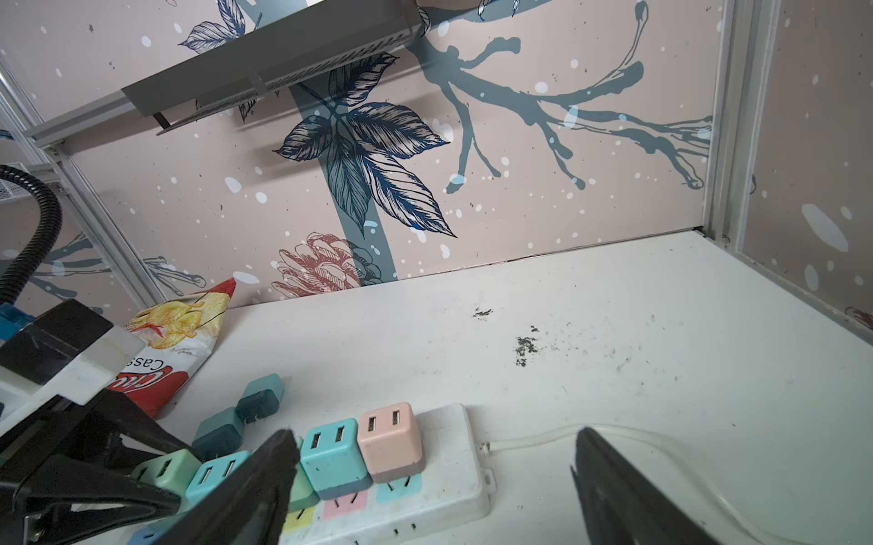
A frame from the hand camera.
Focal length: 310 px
Prompt: Which way should the end effector shift to line up with the plug at (389, 434), left or right?
[a] right
[b] left
Response: [b] left

Prompt: Say whether the white power strip at (432, 502) is less than 30 cm from the pincer tips.
[a] No
[b] Yes
Response: [b] Yes

Prompt: Along the gripper's forward direction, how far do the fingertips have left to the plug at (389, 434)?
[a] 8 cm
[b] 5 cm
Response: [a] 8 cm

